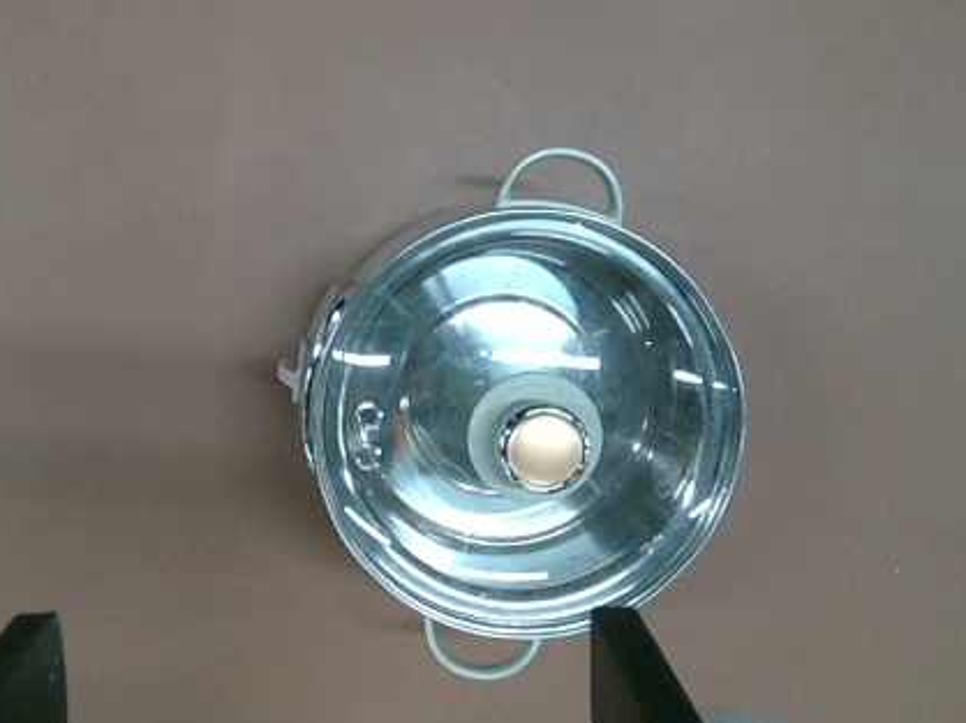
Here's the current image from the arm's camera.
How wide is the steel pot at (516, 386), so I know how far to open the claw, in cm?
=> Looks like 23.7 centimeters.
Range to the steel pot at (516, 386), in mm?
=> Maybe 462 millimeters.
